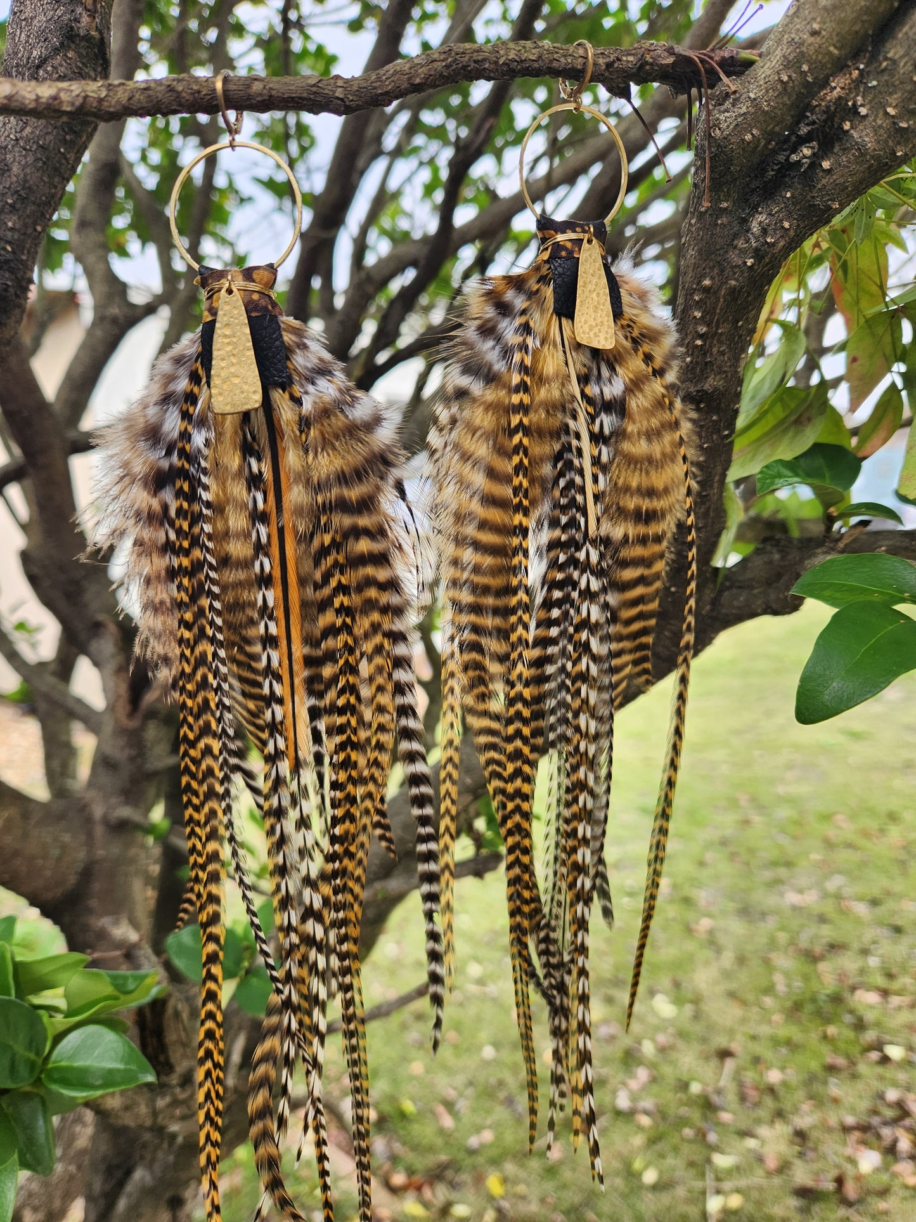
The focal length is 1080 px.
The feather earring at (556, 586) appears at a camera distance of 27 centimetres.
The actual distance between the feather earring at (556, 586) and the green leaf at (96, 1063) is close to 18 centimetres.
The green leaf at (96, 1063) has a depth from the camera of 29 centimetres.
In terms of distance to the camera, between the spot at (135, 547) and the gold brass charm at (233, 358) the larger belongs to the spot at (135, 547).
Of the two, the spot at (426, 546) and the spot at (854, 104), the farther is the spot at (426, 546).
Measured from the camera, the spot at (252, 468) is 26 centimetres away.
